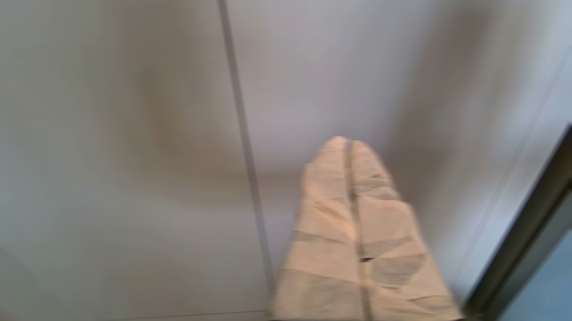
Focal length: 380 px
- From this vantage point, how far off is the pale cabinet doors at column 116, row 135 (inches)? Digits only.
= 21.3
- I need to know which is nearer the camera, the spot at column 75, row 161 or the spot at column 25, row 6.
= spot at column 25, row 6
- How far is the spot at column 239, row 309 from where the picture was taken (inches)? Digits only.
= 37.0
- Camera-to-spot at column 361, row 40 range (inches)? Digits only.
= 18.2
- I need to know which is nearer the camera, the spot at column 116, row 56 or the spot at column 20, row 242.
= spot at column 116, row 56
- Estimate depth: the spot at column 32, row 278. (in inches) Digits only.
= 29.2
